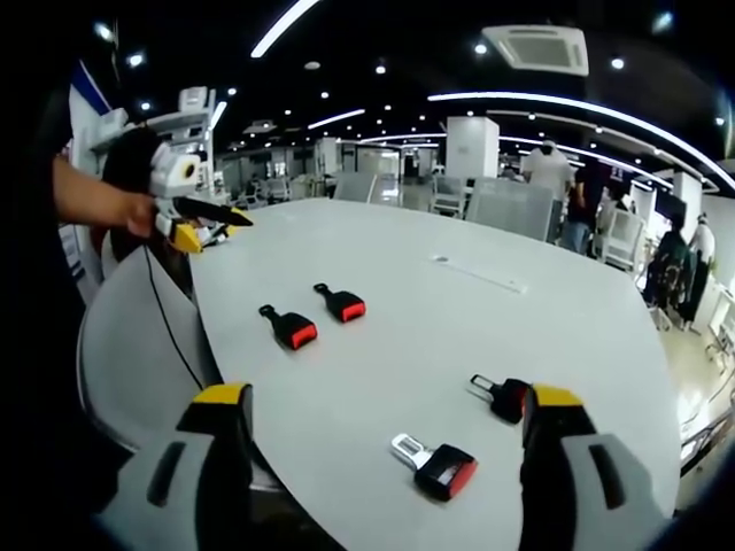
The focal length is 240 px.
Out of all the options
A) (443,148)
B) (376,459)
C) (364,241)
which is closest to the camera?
(376,459)

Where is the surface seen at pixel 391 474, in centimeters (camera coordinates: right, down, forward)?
(1.4, 18.6, 18.0)

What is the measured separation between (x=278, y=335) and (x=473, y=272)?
0.49 metres

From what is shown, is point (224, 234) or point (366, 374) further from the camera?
point (224, 234)

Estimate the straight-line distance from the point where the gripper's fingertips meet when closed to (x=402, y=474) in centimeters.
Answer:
13.7

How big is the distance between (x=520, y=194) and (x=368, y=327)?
3.556ft

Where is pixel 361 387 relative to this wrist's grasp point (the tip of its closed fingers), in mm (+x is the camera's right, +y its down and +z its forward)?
(-24, 70, 159)

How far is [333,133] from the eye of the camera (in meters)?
6.10

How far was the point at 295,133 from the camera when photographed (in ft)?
18.98

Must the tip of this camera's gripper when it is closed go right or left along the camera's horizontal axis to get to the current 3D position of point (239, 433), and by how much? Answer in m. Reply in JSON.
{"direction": "left", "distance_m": 0.058}

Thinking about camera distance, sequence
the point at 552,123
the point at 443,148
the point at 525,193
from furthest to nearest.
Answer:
1. the point at 443,148
2. the point at 552,123
3. the point at 525,193

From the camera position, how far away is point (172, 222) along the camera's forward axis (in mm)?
222

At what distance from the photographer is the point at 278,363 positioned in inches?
12.33

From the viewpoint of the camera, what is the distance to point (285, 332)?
0.34 metres

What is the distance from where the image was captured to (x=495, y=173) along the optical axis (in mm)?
4897

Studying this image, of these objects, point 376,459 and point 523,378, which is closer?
point 376,459

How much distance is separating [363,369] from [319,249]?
51.2cm

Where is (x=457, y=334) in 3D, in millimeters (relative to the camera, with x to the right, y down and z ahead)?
(133, 87, 378)

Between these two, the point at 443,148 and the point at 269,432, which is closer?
the point at 269,432

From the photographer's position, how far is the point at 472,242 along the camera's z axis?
83.9 centimetres

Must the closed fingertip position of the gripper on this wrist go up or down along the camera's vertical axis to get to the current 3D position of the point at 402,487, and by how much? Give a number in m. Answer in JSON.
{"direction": "down", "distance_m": 0.130}

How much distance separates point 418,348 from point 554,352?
0.784 feet

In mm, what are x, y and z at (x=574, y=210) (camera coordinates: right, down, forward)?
(1991, -720, 1765)

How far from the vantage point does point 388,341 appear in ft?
1.20

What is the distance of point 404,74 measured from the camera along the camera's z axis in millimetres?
3052

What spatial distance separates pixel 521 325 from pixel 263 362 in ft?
1.46

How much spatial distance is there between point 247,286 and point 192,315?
0.16 meters
